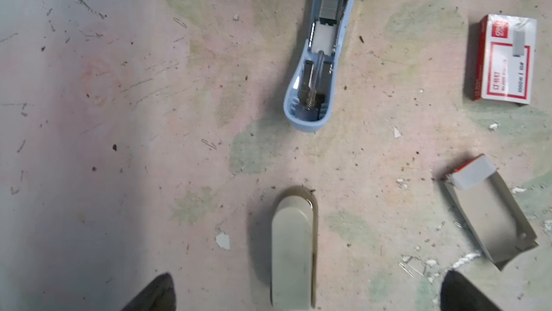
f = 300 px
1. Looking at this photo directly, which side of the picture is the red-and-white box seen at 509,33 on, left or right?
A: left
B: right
B
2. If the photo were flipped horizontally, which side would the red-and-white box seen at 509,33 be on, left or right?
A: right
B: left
B
